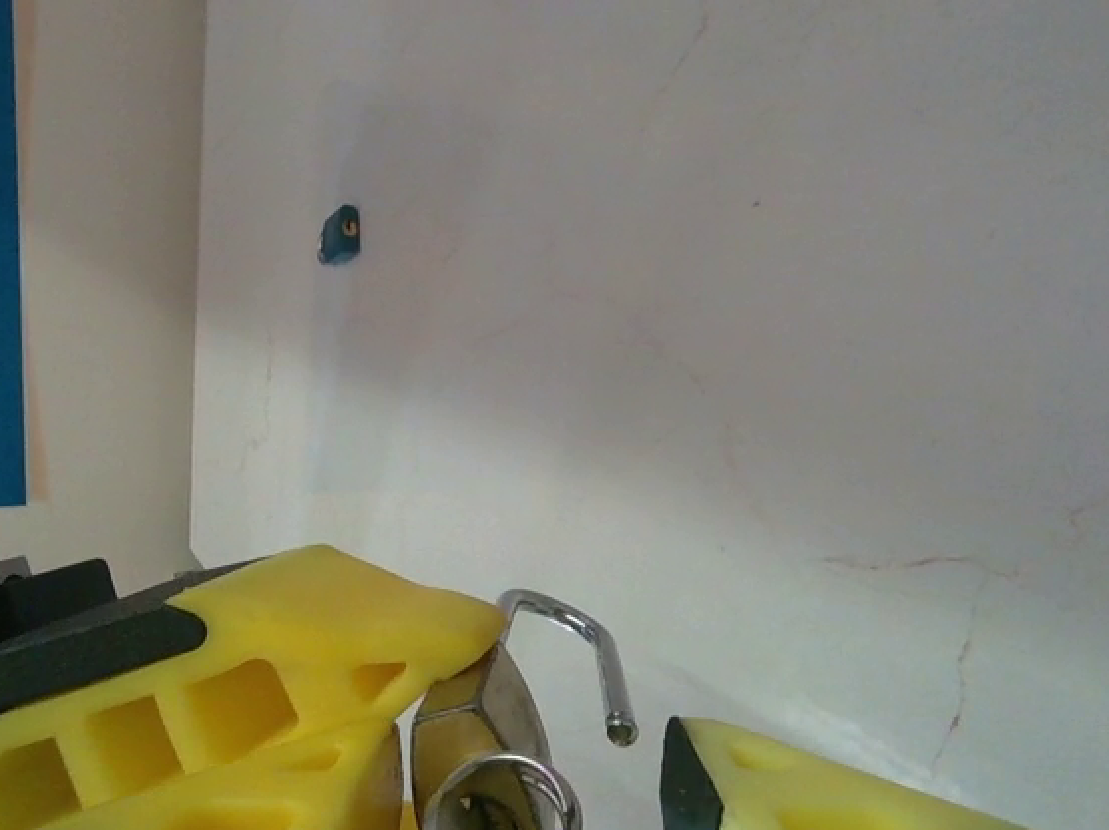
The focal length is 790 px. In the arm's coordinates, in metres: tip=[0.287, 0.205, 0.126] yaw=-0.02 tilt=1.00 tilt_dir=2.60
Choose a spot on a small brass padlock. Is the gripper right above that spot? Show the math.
Small brass padlock: at (488, 727)
Going straight down, the gripper lands at: (978, 629)
Error right in the picture ≈ 0.003 m
Error up in the picture ≈ 0.006 m (as if seen from straight overhead; perspective puts the point's pixel below the landing spot)
Picture right, in the arm's axes = (cos(yaw), sin(yaw)) = (cos(-0.02), sin(-0.02)) = (1.000, -0.020)
Picture up, in the arm's axes = (-sin(yaw), cos(yaw)) = (0.020, 1.000)
Move = error right × picture right + error up × picture up = 0.003 × (1.000, -0.020) + 0.006 × (0.020, 1.000) = (0.003, 0.006) m
Goal = tip + move = (0.287, 0.205) + (0.003, 0.006) = (0.290, 0.211) m
Distance to move = √(0.003² + 0.006²) = 0.007 m
Lined up (within 0.02 m)? 0.007 < 0.02, so yes
